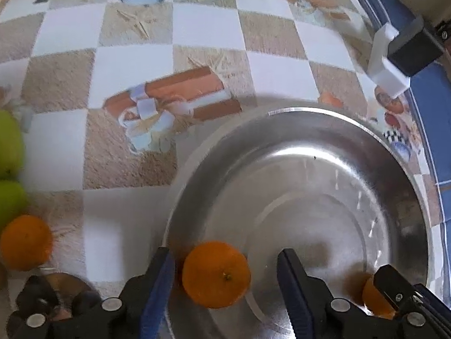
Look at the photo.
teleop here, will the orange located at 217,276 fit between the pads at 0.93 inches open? no
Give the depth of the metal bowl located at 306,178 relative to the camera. 8.0 inches
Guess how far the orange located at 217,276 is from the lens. 5.5 inches
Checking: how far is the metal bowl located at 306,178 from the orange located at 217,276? 4.3 inches
